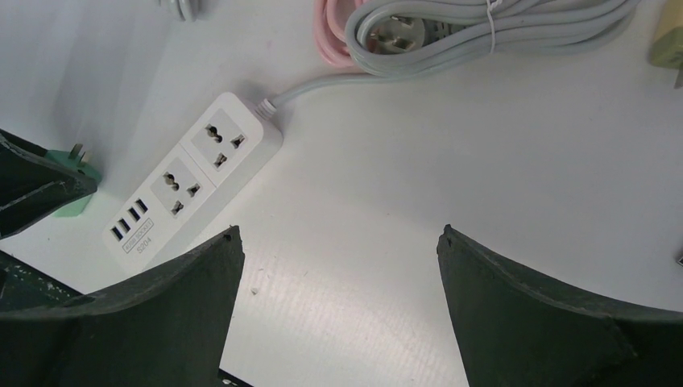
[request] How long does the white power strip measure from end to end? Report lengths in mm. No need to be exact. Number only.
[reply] 157
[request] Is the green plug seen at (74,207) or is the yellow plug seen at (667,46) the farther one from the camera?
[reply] green plug
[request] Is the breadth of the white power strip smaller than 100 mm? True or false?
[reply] True.
